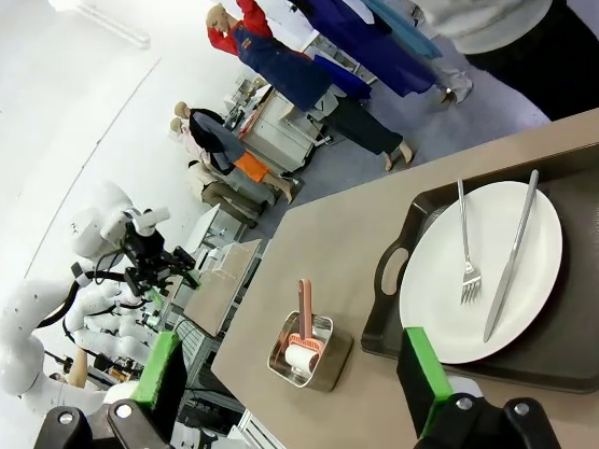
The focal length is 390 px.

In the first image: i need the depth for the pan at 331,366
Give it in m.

about 0.605 m

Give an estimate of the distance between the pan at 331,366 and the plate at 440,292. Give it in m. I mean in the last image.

about 0.221 m

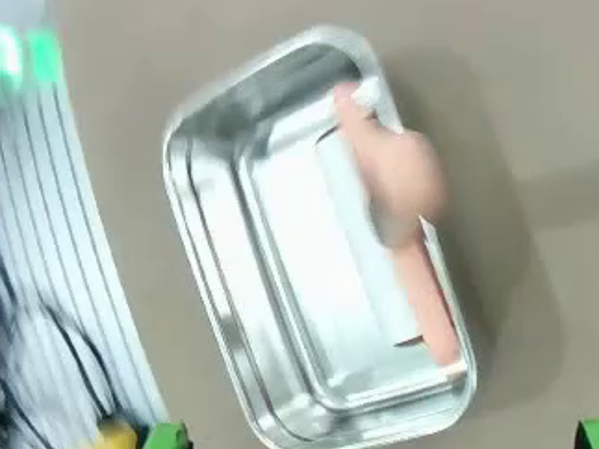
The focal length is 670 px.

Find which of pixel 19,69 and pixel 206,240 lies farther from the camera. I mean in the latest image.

pixel 19,69

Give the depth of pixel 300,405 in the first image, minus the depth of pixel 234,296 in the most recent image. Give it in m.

0.298 m

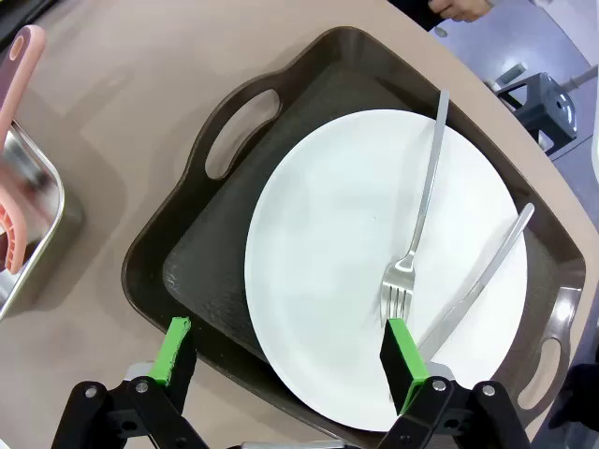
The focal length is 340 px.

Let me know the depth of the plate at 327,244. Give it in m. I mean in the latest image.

about 0.247 m

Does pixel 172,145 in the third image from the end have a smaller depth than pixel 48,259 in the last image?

no

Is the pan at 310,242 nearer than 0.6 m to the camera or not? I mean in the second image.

yes

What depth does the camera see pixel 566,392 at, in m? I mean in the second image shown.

about 0.304 m

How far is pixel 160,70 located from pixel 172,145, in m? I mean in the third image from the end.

about 1.104 m

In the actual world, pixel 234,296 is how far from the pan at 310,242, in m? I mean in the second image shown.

about 0.052 m

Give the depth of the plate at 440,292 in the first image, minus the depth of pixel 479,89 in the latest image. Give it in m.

0.189 m

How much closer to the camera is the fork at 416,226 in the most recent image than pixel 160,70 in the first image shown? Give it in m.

4.590 m

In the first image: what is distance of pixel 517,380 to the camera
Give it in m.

about 0.336 m

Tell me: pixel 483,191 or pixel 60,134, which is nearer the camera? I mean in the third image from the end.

pixel 483,191

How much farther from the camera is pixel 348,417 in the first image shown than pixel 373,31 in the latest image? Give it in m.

0.241 m

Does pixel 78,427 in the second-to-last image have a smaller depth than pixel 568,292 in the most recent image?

no

